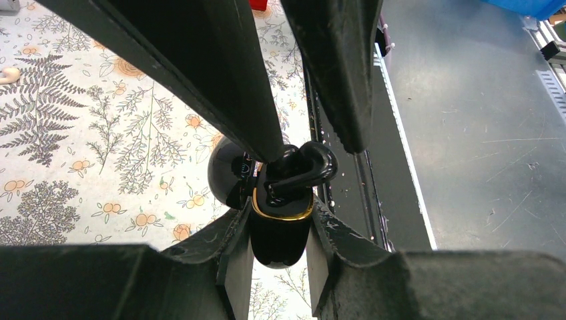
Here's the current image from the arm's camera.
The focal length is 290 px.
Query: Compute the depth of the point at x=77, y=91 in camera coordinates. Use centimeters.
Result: 35 cm
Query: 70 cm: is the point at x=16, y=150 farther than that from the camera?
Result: No
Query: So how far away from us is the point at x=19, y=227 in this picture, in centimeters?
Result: 27 cm
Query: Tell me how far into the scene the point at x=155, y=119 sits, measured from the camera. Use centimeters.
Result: 35 cm
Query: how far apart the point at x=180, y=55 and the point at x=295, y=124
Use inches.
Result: 13 in
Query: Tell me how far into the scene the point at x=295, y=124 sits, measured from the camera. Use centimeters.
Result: 39 cm
